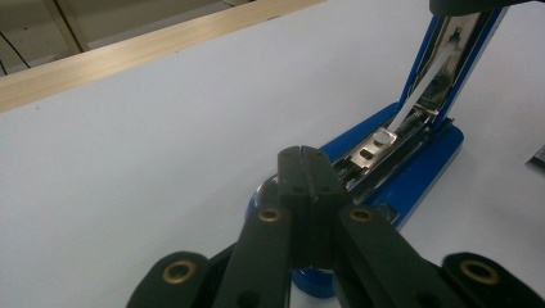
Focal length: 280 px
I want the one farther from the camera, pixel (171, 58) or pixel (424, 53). pixel (171, 58)
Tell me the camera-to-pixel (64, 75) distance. 25.5 centimetres
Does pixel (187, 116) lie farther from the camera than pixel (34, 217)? yes
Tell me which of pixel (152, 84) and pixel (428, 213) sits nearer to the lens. pixel (428, 213)
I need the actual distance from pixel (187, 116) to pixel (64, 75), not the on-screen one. 15.8 centimetres
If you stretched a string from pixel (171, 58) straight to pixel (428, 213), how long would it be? 22.0 centimetres
